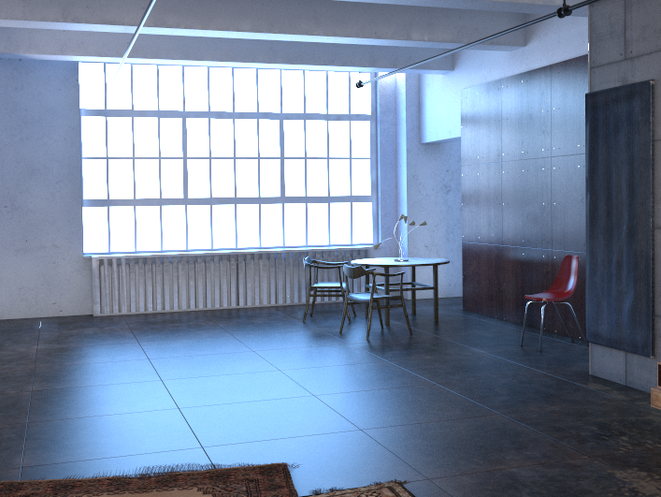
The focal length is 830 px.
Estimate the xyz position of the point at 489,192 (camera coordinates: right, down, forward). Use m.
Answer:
(2.14, -0.76, 11.11)

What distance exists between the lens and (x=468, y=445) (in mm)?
5353

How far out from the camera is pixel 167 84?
1245cm

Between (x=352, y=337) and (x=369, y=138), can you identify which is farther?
(x=369, y=138)

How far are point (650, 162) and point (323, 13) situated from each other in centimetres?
432

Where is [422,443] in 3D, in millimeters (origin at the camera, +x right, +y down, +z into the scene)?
(601, 1270, 5434)

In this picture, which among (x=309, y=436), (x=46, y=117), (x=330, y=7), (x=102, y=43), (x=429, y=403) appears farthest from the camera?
(x=46, y=117)

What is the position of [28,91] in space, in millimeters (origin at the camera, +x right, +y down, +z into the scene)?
(-4282, -2228, 11734)

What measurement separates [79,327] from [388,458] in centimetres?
683

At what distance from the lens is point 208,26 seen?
894cm

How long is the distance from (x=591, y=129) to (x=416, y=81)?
6.23 meters

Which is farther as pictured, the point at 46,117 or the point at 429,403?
the point at 46,117

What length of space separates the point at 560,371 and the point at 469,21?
178 inches

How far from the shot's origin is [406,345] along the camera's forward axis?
9.07 metres

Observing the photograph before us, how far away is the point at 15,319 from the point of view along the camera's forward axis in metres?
11.7

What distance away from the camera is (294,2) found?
9229mm

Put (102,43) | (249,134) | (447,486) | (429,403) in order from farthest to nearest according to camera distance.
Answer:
(249,134)
(102,43)
(429,403)
(447,486)

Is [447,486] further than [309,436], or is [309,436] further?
[309,436]

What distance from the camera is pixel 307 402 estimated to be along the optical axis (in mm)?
6577

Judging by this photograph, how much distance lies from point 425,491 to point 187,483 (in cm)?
132

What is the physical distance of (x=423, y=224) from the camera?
11.1 metres

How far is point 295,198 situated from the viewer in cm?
1315

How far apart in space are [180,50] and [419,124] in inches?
165
